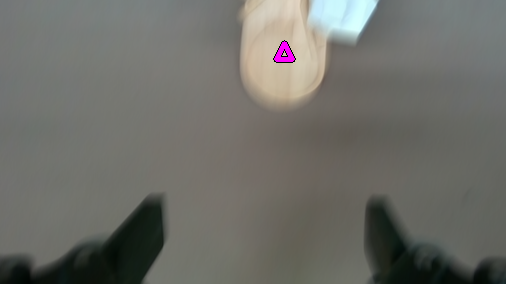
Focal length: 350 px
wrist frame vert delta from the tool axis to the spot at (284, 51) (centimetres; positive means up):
9.0
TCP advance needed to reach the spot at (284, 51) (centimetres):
39.9
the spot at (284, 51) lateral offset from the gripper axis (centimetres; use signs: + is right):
0.6
